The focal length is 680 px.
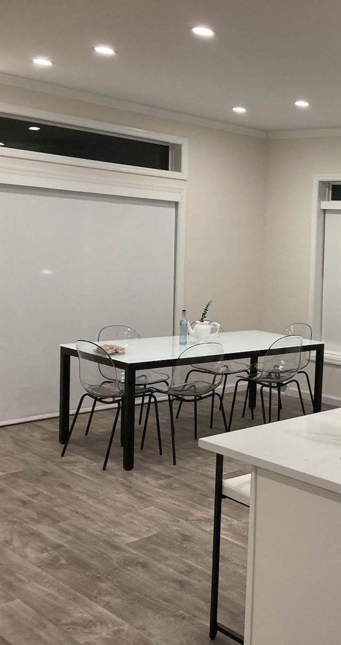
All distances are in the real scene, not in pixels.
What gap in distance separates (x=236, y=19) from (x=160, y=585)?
2.92 m

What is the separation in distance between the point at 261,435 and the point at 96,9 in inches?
97.3

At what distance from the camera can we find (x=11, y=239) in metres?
5.58

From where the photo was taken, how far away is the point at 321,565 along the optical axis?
2.10m

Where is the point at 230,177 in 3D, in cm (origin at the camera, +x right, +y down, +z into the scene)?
(64, -155, 725)

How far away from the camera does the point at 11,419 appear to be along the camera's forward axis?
18.8 feet

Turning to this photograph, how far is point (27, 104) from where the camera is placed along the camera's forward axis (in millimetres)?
5523

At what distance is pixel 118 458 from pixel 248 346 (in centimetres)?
151

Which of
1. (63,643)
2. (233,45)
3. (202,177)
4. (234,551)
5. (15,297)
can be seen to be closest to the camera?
(63,643)

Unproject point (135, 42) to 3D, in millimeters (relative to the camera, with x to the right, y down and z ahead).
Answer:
(-220, -1740, 4227)

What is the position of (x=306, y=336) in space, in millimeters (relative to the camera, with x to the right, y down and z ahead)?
(1356, 138, 6781)

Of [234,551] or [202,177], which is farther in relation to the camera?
[202,177]

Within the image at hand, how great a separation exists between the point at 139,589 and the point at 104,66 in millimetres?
3574

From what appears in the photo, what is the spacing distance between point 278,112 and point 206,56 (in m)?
1.97

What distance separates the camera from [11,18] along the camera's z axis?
3885mm

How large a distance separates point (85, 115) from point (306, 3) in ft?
9.56

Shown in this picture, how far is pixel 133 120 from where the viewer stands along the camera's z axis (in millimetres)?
6270

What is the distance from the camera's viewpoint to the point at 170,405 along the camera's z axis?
15.9ft

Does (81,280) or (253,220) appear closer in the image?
(81,280)

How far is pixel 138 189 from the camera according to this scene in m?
6.39

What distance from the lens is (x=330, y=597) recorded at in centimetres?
208

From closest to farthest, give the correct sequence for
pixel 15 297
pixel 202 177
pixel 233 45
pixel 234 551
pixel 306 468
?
pixel 306 468
pixel 234 551
pixel 233 45
pixel 15 297
pixel 202 177

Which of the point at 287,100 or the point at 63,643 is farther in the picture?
the point at 287,100
